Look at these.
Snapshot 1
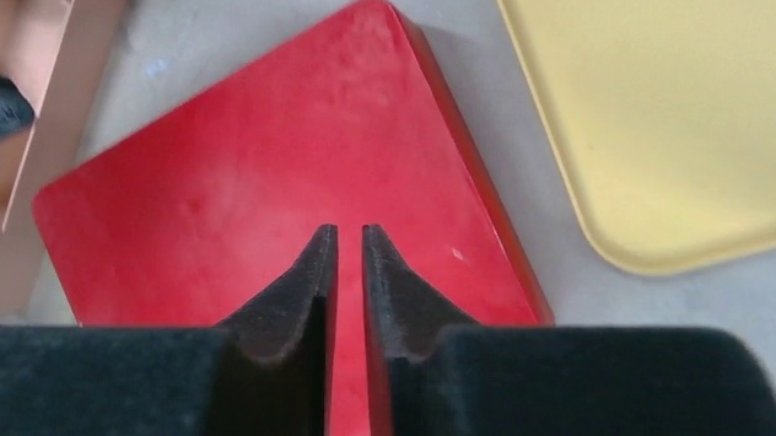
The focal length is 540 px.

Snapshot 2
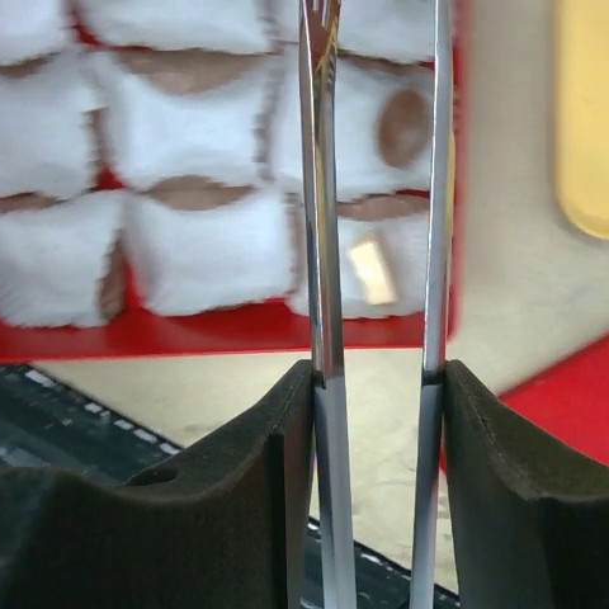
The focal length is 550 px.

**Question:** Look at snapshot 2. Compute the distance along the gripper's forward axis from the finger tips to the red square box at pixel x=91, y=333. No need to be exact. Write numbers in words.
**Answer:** three inches

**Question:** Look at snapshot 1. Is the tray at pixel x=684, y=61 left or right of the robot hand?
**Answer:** right

